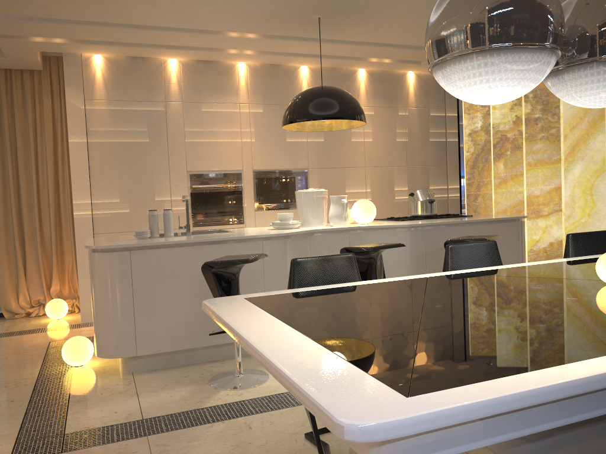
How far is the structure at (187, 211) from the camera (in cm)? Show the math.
Edges: (185, 195), (187, 235)
Real size ≈ 30.5 cm
Apparent size = √((187 − 185)² + (235 − 195)²) = 40 px
Focal length ≈ 520 px
Distance from the camera = focal length × real size ÷ apparent size = 520 × 30.5 ÷ 40 = 396.5 cm
